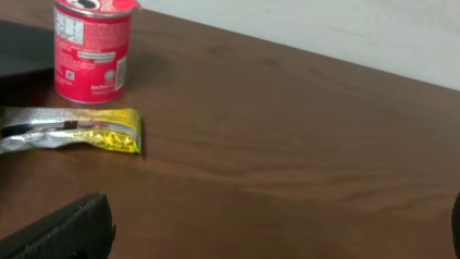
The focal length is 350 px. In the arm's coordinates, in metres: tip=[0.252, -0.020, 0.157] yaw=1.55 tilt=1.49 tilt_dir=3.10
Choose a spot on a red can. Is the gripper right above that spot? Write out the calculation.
Red can: at (95, 9)
Spot straight below the gripper: below the picture
Gap right in the picture ~ -0.156 m
Gap up in the picture ~ 0.247 m
Picture right, in the arm's axes = (cos(yaw), sin(yaw)) = (cos(1.55), sin(1.55)) = (0.021, 1.000)
Picture up, in the arm's axes = (-sin(yaw), cos(yaw)) = (-1.000, 0.021)
Move = gap right * picture right + gap up * picture up = -0.156 * (0.021, 1.000) + 0.247 * (-1.000, 0.021) = (-0.250, -0.151) m
Target = tip + move = (0.252, -0.020) + (-0.250, -0.151) = (0.002, -0.171) m
Length of the move = sqrt((-0.250)**2 + (-0.151)**2) = 0.292 m
Lined up (within 0.02 m)? 0.292 >= 0.02, so no
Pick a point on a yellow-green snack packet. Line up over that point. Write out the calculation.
Yellow-green snack packet: at (22, 128)
Spot straight below the gripper: below the picture
Gap right in the picture ~ -0.173 m
Gap up in the picture ~ 0.162 m
Picture right, in the arm's axes = (cos(yaw), sin(yaw)) = (cos(1.55), sin(1.55)) = (0.021, 1.000)
Picture up, in the arm's axes = (-sin(yaw), cos(yaw)) = (-1.000, 0.021)
Move = gap right * picture right + gap up * picture up = -0.173 * (0.021, 1.000) + 0.162 * (-1.000, 0.021) = (-0.166, -0.170) m
Target = tip + move = (0.252, -0.020) + (-0.166, -0.170) = (0.086, -0.190) m
Length of the move = sqrt((-0.166)**2 + (-0.170)**2) = 0.238 m
Lined up before the move (within 0.02 m)? 0.238 >= 0.02, so no
